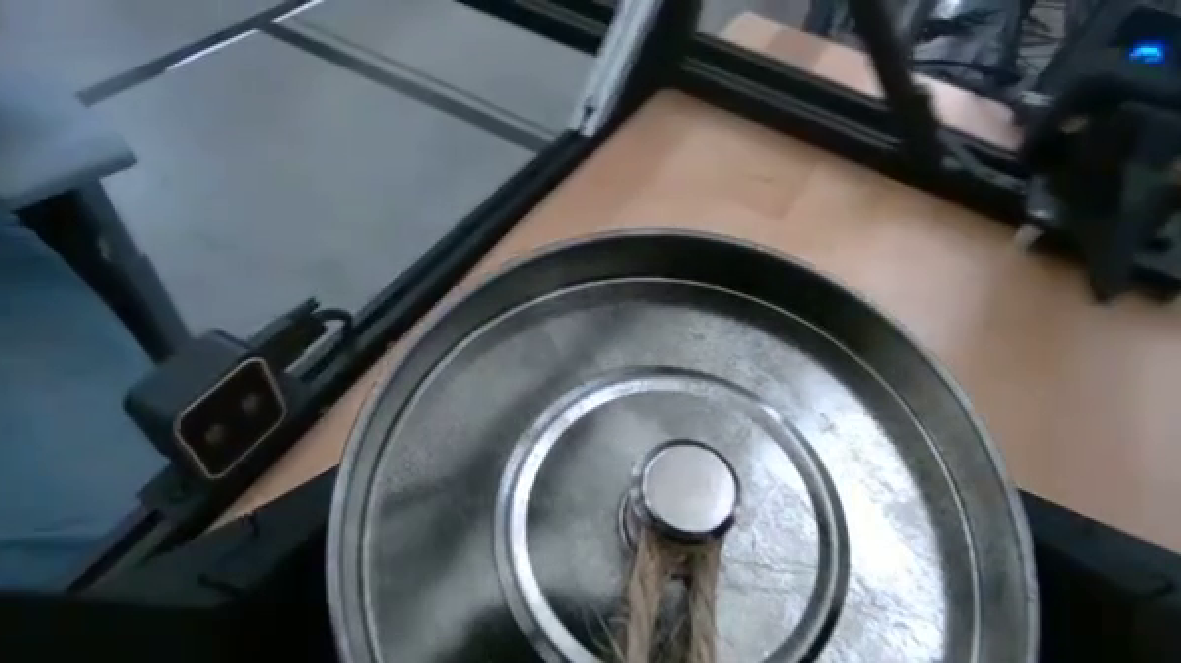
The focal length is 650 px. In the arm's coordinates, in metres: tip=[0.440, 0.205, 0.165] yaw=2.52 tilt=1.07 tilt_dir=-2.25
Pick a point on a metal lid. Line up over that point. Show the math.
Metal lid: pixel (683, 495)
Going straight down, the gripper lands at: (653, 464)
Offset right in the image ≈ -0.003 m
Offset up in the image ≈ -0.020 m
Image right, in the arm's axes = (cos(yaw), sin(yaw)) = (cos(2.52), sin(2.52)) = (-0.813, 0.582)
Image up, in the arm's axes = (-sin(yaw), cos(yaw)) = (-0.582, -0.813)
Move = offset right * image right + offset up * image up = -0.003 * (-0.813, 0.582) + (-0.020) * (-0.582, -0.813) = (0.014, 0.015) m
Target = tip + move = (0.440, 0.205) + (0.014, 0.015) = (0.454, 0.220) m
Length of the move = sqrt(0.014^2 + 0.015^2) = 0.021 m
Already lined up (within 0.02 m)? 0.021 >= 0.02, so no
